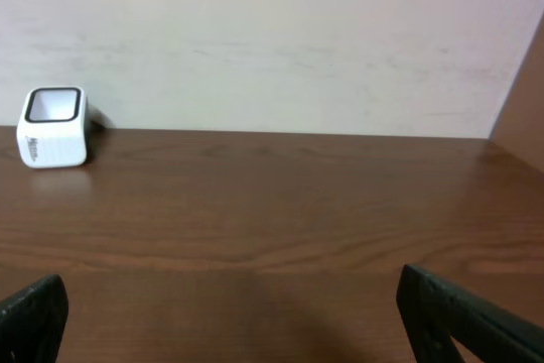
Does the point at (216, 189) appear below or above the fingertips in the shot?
above
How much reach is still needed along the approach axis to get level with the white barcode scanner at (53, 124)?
368 millimetres
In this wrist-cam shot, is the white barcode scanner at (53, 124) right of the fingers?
nope
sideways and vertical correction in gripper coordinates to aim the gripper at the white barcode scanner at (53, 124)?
242 millimetres left; 46 millimetres down
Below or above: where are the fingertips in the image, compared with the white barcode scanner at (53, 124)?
below
